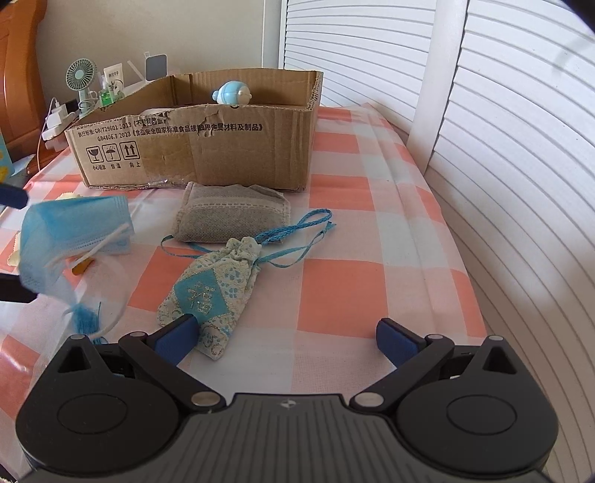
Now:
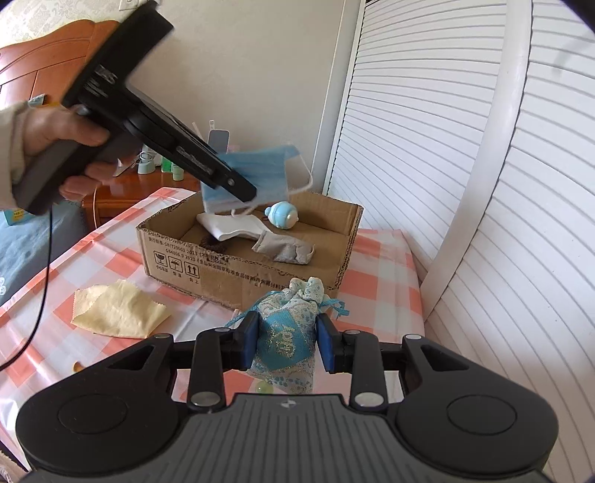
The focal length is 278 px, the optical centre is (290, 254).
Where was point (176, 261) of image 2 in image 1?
[111, 148]
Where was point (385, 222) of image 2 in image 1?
[349, 102]
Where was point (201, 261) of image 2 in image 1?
[137, 131]
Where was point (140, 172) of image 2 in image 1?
hidden
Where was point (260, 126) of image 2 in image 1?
[199, 48]
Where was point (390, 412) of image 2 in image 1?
on the gripper
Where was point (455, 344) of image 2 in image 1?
[464, 197]
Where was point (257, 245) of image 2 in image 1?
hidden
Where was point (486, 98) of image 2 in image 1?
out of view
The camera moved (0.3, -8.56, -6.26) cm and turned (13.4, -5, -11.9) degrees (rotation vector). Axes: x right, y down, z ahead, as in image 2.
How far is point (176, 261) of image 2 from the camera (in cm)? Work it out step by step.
Match in image 1: (111, 148)
Lens distortion: too large to triangulate
Estimated depth ~ 30.2 cm
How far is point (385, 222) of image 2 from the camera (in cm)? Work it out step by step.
Match in image 1: (349, 102)
Lens distortion: too large to triangulate
Estimated depth ~ 62.5 cm
